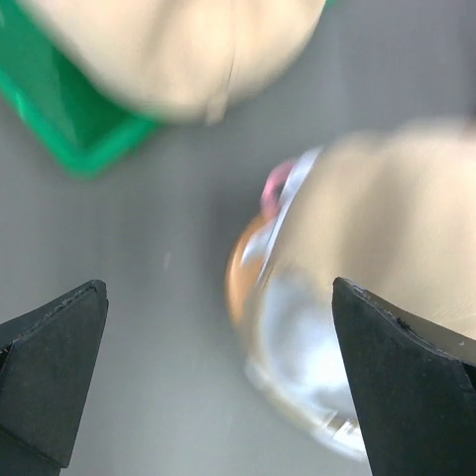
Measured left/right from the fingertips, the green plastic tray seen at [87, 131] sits 12 cm to the left.
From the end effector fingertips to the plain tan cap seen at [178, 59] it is 15 cm.
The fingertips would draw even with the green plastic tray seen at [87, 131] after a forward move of 23 cm.
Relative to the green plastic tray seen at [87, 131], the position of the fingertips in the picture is lower.
